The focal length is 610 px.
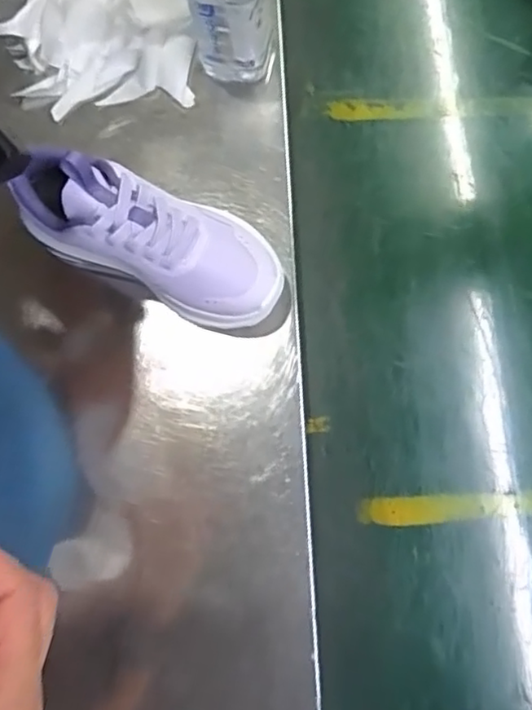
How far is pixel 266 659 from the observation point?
0.43m

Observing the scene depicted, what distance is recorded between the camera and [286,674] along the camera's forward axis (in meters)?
0.43

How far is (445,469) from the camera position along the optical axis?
47.6 cm

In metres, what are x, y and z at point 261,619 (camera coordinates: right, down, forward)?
(0.000, 0.175, 0.437)

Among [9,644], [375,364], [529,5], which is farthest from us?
[529,5]

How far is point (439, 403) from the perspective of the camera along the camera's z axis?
481mm

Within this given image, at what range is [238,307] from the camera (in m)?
0.44

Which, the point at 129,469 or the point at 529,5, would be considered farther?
the point at 529,5

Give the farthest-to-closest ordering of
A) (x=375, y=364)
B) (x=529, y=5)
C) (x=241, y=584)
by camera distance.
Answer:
(x=529, y=5) > (x=375, y=364) > (x=241, y=584)

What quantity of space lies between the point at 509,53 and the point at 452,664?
528mm

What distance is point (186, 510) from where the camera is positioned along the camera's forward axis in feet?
1.51

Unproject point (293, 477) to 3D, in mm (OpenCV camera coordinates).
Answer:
(23, 85, 454)

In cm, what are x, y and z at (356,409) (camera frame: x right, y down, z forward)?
(7.4, 4.0, 48.7)

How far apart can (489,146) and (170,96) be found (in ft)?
0.95

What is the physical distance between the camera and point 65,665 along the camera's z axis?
46.2cm

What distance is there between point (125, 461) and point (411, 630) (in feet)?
0.80

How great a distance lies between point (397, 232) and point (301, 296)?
0.10 meters

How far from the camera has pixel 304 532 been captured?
0.45m

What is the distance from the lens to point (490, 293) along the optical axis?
491mm

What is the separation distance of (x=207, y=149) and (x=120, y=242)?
0.488 feet

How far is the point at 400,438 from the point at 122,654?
246 mm

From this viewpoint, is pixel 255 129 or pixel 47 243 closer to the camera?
pixel 47 243

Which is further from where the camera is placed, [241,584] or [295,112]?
[295,112]
